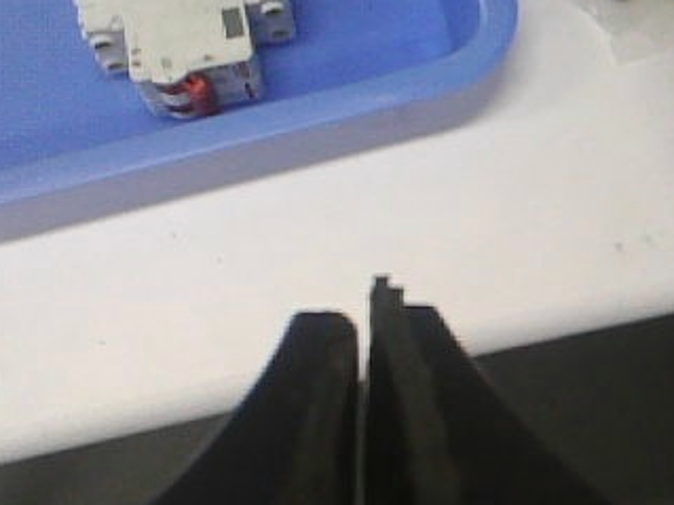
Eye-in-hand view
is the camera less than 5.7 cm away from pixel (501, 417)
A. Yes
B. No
B. No
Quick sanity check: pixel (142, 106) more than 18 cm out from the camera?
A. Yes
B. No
A. Yes
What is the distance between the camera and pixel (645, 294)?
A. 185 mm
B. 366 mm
B. 366 mm
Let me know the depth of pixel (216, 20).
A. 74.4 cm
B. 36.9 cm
B. 36.9 cm
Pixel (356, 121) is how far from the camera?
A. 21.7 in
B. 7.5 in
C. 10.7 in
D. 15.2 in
D. 15.2 in
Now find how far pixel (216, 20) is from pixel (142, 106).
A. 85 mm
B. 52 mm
B. 52 mm
